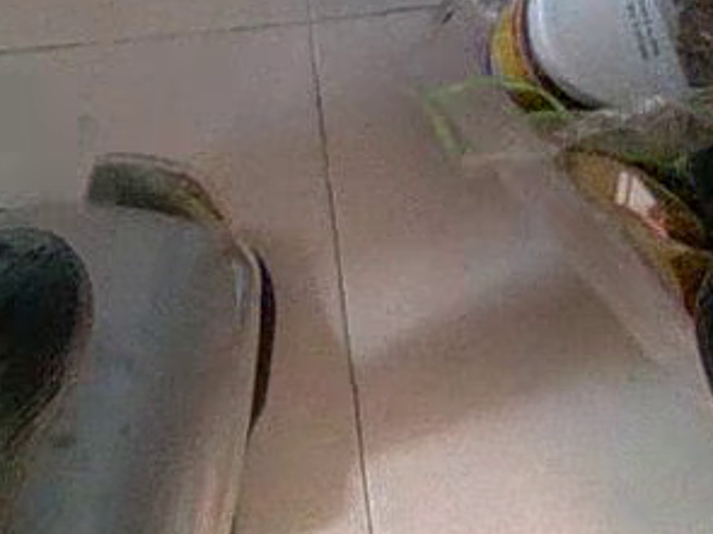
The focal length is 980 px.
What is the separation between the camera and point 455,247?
23.84 inches

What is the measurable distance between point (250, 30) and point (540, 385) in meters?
0.281

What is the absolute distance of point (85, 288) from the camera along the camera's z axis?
107 mm

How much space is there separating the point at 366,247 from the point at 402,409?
10.1 cm

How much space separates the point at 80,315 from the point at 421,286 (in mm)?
502

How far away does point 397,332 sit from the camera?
1.979 feet

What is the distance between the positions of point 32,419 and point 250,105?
1.654 feet

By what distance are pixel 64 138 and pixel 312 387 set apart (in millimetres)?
213

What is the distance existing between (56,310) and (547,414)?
21.41 inches

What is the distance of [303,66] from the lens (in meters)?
0.587

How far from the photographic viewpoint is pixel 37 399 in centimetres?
9.5

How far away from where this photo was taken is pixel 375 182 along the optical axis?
23.48 inches

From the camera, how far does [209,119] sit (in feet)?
1.916

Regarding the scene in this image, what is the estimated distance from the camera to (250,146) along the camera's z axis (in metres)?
0.588

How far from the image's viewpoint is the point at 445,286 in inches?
23.85

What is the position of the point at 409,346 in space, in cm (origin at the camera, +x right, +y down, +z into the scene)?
(3.2, 4.8, 60.4)

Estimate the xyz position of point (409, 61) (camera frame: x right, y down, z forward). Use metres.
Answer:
(0.032, -0.126, 0.593)

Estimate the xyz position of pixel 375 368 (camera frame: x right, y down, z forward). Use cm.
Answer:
(1.1, 6.1, 60.2)
